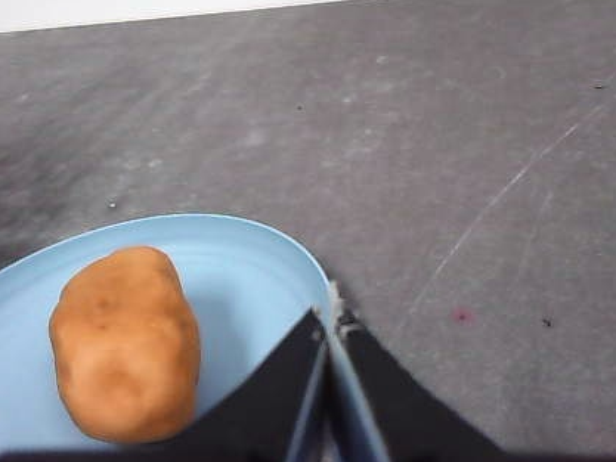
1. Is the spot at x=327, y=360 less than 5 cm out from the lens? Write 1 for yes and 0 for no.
0
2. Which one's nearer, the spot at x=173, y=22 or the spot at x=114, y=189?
the spot at x=114, y=189
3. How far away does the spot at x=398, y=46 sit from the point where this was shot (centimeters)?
approximately 60.1 cm
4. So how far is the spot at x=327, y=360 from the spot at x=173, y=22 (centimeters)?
approximately 74.2 cm
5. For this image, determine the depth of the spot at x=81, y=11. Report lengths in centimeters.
approximately 83.4 cm
